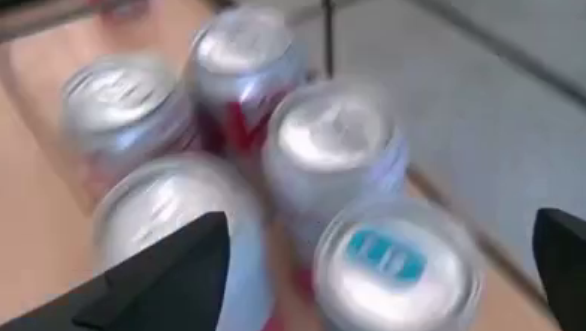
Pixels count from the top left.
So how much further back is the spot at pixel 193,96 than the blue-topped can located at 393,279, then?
10.4 centimetres
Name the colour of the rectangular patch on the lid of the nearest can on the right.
Light blue
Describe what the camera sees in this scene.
Five drink cans with silver tops stand close together on a light brown surface, and one has a blue patch on its lid. The dark tips of the gripper show at the lower left and right edges. The image is blurry, with a pale grey floor behind the cans.
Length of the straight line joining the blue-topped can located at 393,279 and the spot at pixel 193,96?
14.8 centimetres
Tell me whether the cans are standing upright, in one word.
Yes
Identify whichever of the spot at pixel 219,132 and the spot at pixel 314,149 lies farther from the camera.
The spot at pixel 219,132
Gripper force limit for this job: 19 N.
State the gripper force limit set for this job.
The gripper force limit is 19 N.
